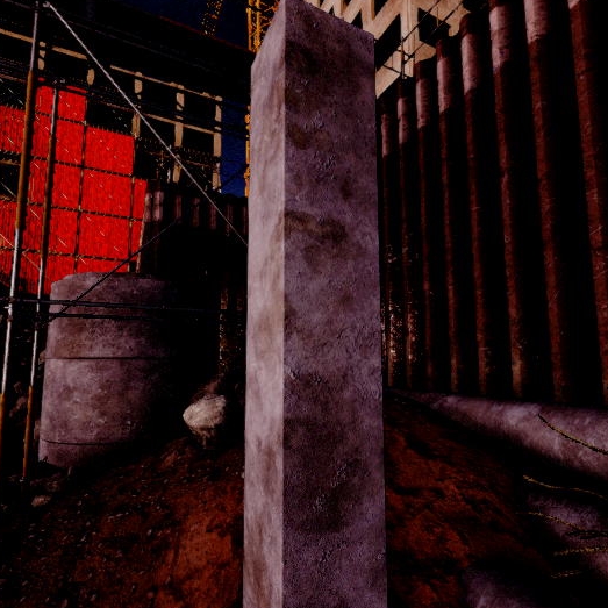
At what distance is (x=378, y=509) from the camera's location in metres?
1.92

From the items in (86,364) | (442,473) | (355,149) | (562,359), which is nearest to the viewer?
(355,149)

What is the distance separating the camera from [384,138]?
24.3 feet

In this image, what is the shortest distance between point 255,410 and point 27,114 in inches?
201

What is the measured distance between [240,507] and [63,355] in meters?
5.09

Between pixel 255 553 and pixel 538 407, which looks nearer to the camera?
pixel 255 553

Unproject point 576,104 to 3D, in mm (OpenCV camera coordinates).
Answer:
(3068, -2239, 4157)

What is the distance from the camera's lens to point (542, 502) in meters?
2.95

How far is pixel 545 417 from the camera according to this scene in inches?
138

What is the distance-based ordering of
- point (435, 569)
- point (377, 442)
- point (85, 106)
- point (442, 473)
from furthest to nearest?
1. point (85, 106)
2. point (442, 473)
3. point (435, 569)
4. point (377, 442)

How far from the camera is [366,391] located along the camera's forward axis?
6.54ft

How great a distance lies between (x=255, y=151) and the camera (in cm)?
245

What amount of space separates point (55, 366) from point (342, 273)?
709 cm

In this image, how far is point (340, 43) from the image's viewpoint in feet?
7.35

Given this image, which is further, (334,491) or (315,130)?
(315,130)

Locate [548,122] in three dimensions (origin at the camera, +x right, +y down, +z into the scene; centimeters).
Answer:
(294, -217, 445)

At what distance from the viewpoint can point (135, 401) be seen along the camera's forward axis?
6813 mm

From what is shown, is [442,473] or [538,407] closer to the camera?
[442,473]

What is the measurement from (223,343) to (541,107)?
8.63m

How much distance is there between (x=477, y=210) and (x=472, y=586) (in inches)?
178

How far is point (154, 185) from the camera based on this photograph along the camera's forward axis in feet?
36.4

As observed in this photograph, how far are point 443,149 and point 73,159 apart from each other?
37.0 metres

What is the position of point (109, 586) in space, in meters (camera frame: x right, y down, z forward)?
(-1.81, 2.65, 3.45)
